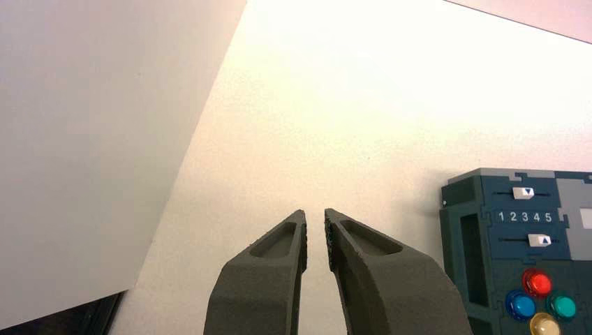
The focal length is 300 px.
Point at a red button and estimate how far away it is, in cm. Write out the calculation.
Position in the image: (537, 285)
Endpoints: (537, 269), (537, 296)
Size in the image = 296 − 269 = 27 px
True size ≈ 3.0 cm
Depth = focal length × true size / size in the image = 300 × 3.0 / 27 = 33.3 cm
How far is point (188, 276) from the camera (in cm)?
40.9
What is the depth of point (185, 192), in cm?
43.7
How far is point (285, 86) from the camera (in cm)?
48.7
